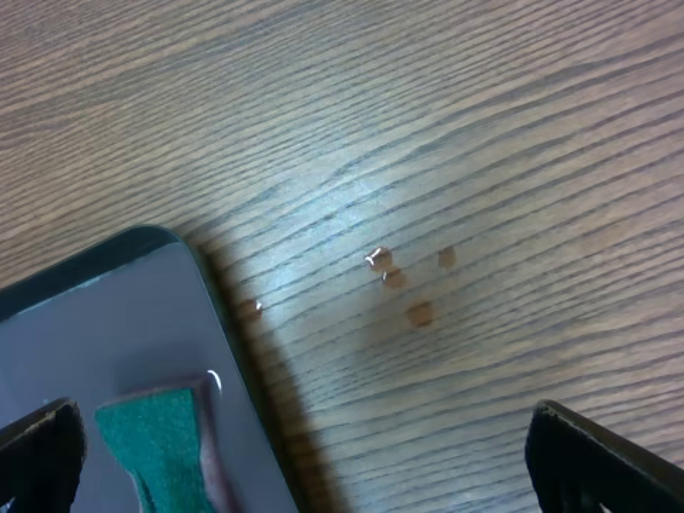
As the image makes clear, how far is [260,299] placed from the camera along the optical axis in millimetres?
245

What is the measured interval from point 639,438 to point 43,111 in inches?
14.12

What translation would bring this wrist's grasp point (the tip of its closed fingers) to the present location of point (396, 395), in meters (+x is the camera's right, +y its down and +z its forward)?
(0.036, 0.037, 0.148)

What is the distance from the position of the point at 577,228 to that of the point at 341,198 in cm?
11.7

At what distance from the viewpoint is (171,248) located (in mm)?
243

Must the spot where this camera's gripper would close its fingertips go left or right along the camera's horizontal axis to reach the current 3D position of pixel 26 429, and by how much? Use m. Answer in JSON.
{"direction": "left", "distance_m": 0.045}

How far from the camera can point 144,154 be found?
24.6 cm

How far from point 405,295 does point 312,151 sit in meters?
0.089

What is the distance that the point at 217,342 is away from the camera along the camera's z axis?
9.56 inches

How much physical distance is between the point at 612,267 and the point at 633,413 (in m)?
0.072

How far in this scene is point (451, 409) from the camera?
24.1 centimetres

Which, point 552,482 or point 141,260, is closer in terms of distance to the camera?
point 552,482

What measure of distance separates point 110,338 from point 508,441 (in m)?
0.217

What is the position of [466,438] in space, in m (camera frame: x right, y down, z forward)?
(0.063, 0.093, 0.241)

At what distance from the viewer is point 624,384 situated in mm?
236

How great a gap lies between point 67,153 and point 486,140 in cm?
22.8

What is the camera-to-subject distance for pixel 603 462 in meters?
0.075

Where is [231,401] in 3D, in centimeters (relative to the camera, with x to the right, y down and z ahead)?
(-5.9, 7.7, 24.3)

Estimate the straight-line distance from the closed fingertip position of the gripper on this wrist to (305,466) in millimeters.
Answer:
170

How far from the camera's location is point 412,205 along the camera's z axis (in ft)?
0.787

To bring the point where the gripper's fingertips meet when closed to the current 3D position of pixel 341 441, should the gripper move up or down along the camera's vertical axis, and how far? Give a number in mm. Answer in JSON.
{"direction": "down", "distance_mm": 63}

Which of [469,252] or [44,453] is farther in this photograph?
[469,252]

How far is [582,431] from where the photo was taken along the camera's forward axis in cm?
8.1

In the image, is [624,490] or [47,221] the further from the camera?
[47,221]

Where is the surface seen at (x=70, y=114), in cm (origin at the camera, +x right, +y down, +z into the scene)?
(-15.3, -8.0, 24.8)
